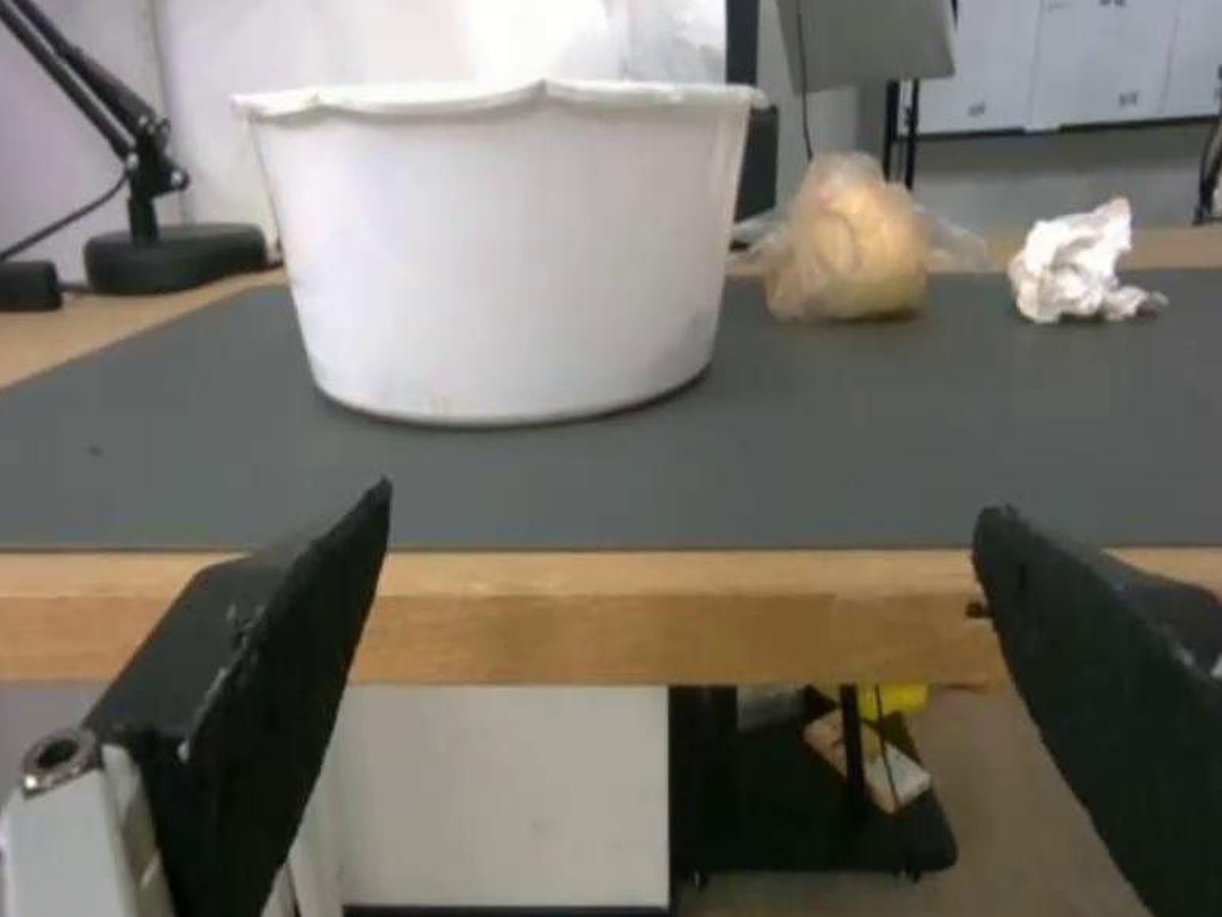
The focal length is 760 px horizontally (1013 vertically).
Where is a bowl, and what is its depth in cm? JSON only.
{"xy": [498, 248], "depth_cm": 27.2}
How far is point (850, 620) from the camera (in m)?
0.21
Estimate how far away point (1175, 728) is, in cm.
8.3
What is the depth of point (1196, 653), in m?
0.08
